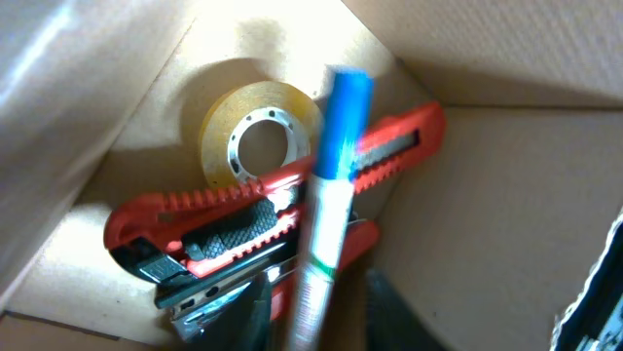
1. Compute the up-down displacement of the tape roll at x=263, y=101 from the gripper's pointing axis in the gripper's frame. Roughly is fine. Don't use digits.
four centimetres up
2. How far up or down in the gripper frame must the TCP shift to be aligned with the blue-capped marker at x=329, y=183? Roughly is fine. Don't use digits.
two centimetres up
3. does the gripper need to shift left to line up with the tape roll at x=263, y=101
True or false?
true
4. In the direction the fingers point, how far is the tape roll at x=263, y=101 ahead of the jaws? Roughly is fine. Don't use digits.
six centimetres
